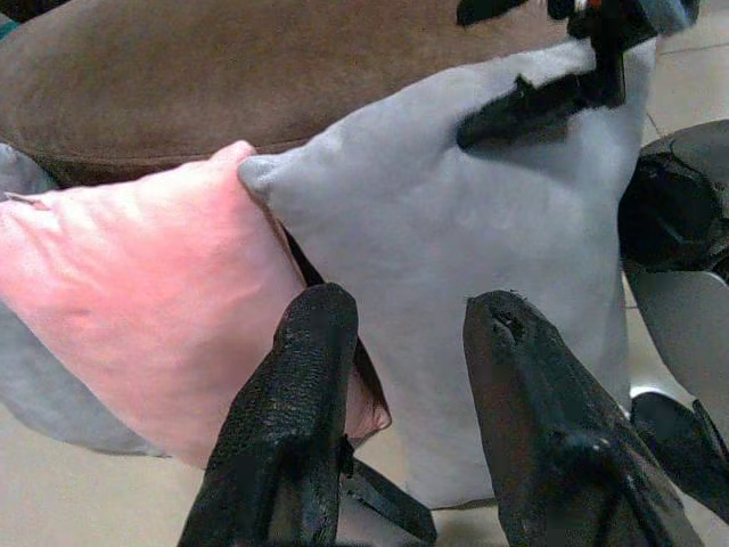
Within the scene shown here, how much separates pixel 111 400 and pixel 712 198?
19.50 inches

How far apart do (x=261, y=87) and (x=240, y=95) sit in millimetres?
17

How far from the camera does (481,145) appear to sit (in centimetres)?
27.2

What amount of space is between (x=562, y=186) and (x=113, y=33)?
39.2 cm

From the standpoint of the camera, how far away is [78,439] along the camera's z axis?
59.5 cm

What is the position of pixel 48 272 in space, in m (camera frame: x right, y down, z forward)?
(-0.233, -0.001, 0.337)

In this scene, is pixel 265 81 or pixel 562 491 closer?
pixel 562 491

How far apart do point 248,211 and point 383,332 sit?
0.13m

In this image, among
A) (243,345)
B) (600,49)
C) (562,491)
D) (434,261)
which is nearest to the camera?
(562,491)

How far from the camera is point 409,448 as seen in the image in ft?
1.60

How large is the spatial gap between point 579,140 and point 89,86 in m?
0.38

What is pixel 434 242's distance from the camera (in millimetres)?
288

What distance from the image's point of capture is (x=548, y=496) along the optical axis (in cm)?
6.3

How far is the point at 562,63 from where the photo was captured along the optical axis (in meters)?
0.25

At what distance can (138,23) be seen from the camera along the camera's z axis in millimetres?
398

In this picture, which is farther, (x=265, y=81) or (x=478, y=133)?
(x=265, y=81)

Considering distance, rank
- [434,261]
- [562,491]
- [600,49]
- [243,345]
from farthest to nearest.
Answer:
[243,345] → [434,261] → [600,49] → [562,491]

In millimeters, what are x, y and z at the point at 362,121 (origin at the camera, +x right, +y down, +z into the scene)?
(-3, -93, 282)

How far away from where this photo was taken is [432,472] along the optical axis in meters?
0.48

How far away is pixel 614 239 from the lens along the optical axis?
1.010 ft

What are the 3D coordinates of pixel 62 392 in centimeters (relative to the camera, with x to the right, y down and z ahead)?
(-33.5, 12.9, 50.6)

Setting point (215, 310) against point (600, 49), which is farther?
point (215, 310)

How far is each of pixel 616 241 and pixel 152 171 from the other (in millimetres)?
353
